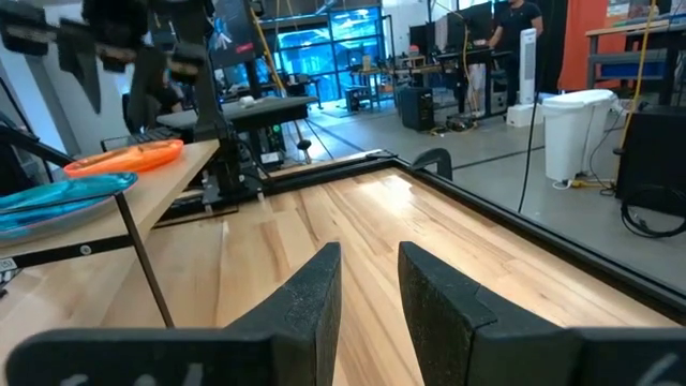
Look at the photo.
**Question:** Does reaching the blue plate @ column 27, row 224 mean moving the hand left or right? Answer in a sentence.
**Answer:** The blue plate @ column 27, row 224 is positioned to the gripper's left.

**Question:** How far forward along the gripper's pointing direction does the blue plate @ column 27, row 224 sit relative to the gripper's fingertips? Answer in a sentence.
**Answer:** The fingertips would draw even with the blue plate @ column 27, row 224 after a forward move of 5.7 inches.

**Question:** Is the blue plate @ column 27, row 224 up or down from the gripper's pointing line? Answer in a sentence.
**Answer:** In the gripper's own frame, pointing straight at the blue plate @ column 27, row 224 requires the gripper to move down.

